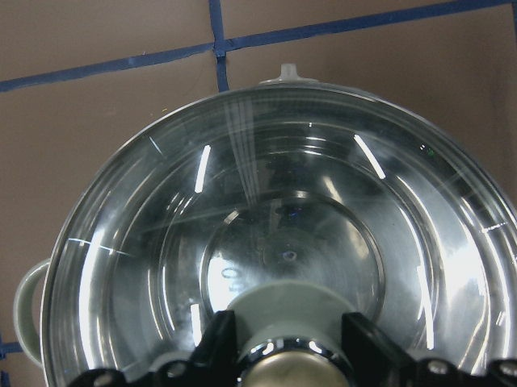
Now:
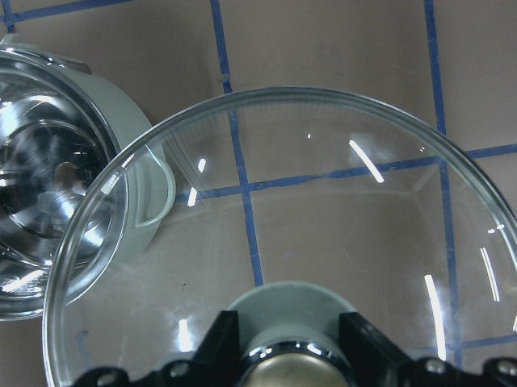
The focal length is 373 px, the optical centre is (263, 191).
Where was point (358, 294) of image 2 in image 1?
out of view
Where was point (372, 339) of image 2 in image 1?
on the gripper
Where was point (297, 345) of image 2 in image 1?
moved
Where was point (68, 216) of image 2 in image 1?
hidden
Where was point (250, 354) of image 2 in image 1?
moved
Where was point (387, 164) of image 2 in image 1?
out of view
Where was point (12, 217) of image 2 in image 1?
hidden
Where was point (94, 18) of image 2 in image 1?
[341, 46]
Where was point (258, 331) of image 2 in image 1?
moved
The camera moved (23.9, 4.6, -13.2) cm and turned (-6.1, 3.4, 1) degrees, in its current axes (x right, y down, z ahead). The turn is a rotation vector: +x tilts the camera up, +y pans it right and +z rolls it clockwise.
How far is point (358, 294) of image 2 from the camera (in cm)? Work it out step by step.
Match in image 1: out of view, so can't triangulate
Depth ≈ 46.0 cm
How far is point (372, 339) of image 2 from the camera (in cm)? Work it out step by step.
Match in image 1: it moves with the camera, so can't triangulate
Depth ≈ 12.1 cm
